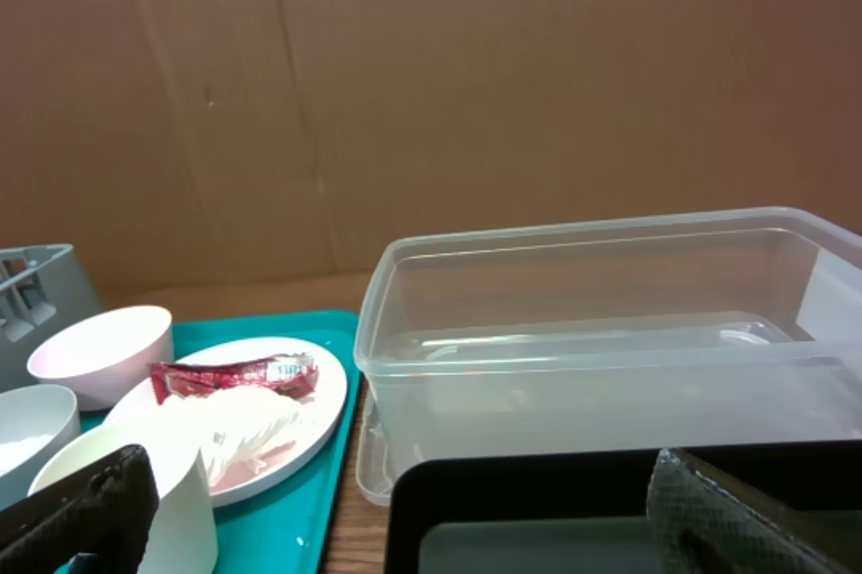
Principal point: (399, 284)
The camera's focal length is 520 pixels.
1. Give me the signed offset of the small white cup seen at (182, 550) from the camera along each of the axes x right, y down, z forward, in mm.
-107, 132, 254
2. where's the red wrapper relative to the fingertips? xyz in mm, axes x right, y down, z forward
-94, 39, 333
